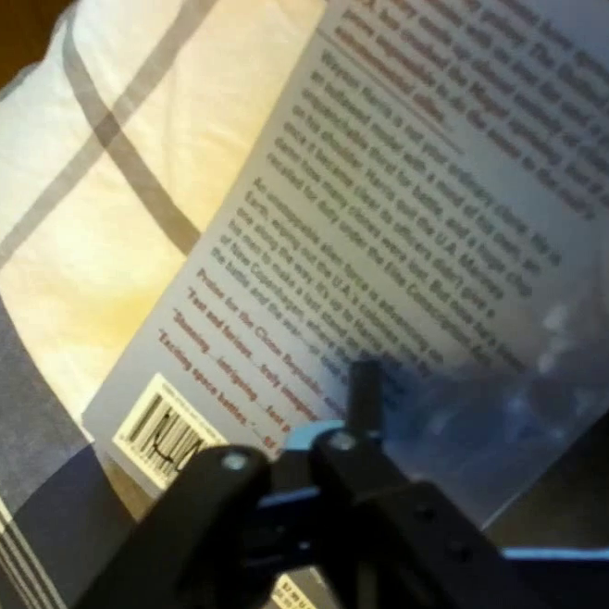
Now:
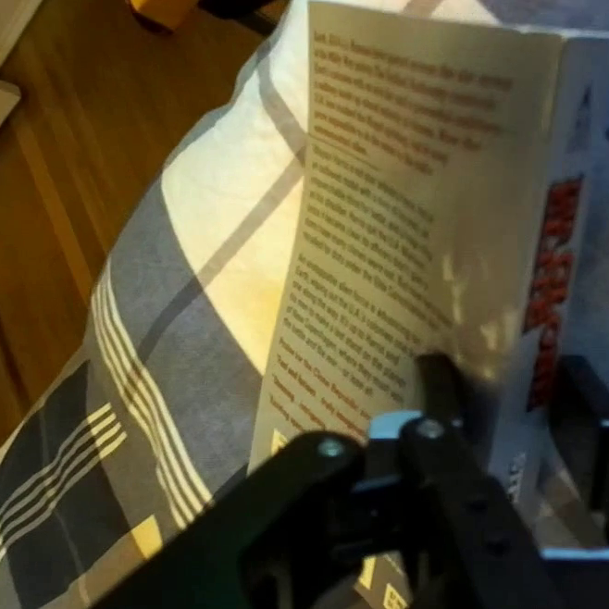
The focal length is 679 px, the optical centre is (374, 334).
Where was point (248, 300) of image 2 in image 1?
[38, 296]
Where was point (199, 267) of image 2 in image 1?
out of view
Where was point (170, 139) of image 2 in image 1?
hidden
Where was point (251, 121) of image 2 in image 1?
[51, 84]
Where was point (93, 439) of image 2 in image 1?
out of view
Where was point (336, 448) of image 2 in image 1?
on the gripper
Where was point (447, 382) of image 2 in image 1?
moved
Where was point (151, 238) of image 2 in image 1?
out of view
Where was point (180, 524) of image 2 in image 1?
out of view
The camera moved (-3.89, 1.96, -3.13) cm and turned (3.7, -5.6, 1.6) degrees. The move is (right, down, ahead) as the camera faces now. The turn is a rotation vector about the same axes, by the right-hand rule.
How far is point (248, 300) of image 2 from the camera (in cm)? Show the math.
Match in image 1: (38, 296)
Lens distortion: small
Without the rotation = (38, 296) rotated by (-3.7, 5.6, -1.6) degrees = (117, 349)
Disparity in x = 117 - 248 = -131 px
Pixels from centre = 117 - 374 = -257 px
Depth = (focal length * move right - pixels from centre * move ahead) / disparity = (679 * (-3.89) - (-257) * (-3.13)) / (-131) = (-2641.31 - 804.41) / (-131) = -3445.72 / (-131) = 26.3 cm
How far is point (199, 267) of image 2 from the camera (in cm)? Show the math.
Match in image 1: out of view, so can't triangulate
Depth ≈ 28.9 cm
